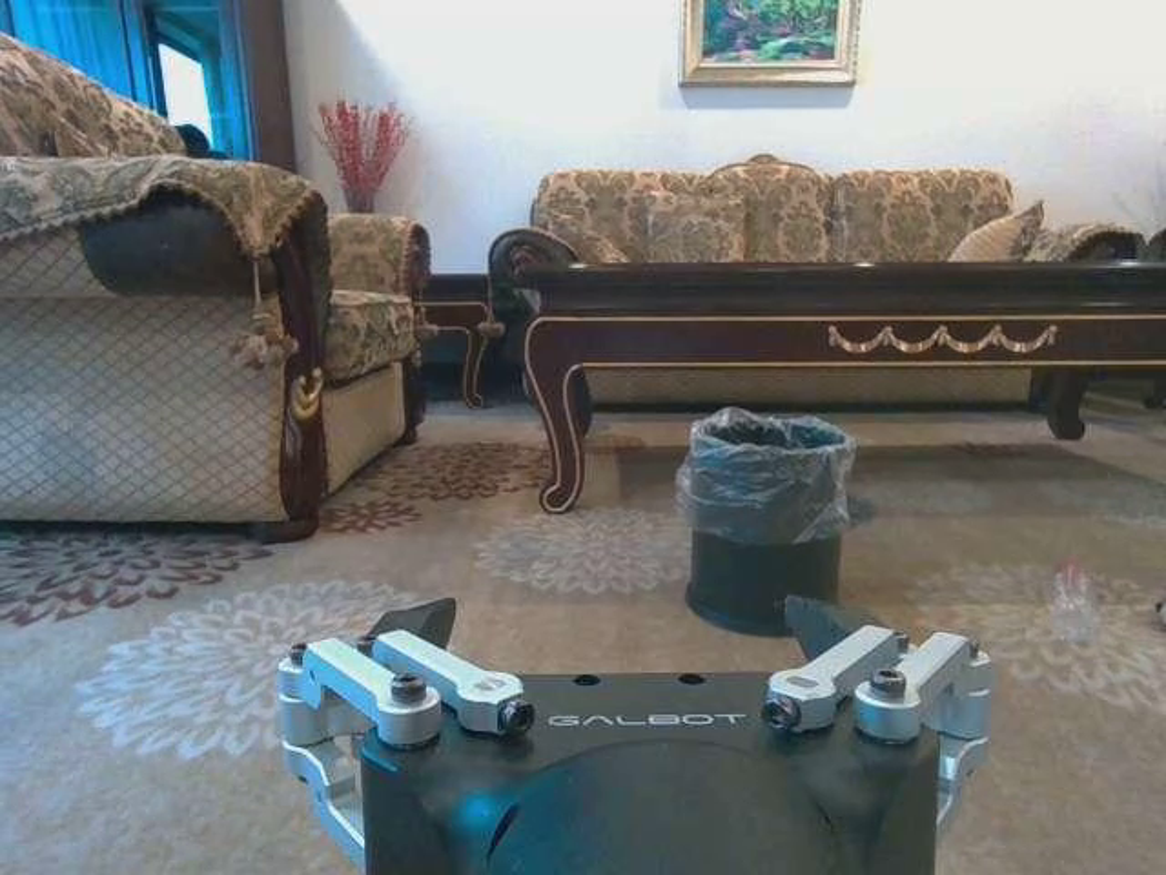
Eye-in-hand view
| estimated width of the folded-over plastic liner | 0.22 metres |
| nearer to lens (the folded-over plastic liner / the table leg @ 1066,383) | The folded-over plastic liner |
